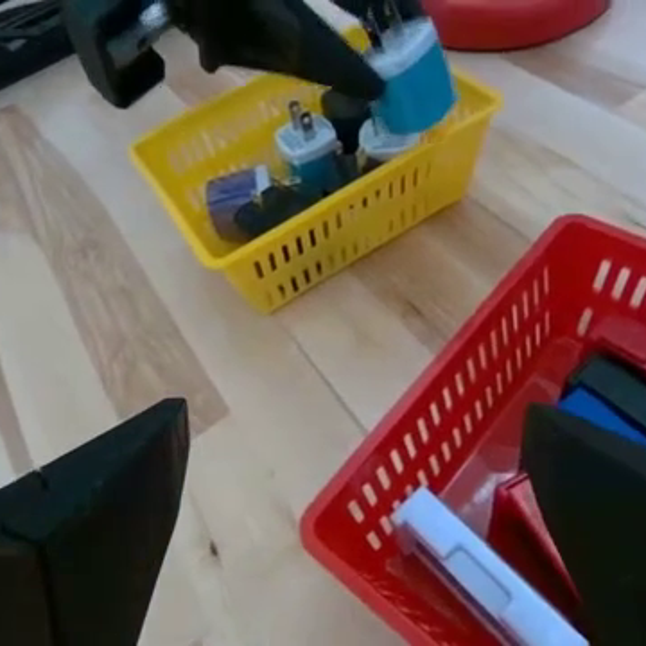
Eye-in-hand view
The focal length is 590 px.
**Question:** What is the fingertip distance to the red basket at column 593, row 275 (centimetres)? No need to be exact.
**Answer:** roughly 15 centimetres

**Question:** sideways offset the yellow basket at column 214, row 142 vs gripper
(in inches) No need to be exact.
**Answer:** left: 2 inches

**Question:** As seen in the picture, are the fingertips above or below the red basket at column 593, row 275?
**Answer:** below

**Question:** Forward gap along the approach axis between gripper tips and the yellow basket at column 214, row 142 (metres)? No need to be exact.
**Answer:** roughly 0.24 metres

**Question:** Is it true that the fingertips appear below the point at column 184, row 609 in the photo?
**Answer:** no

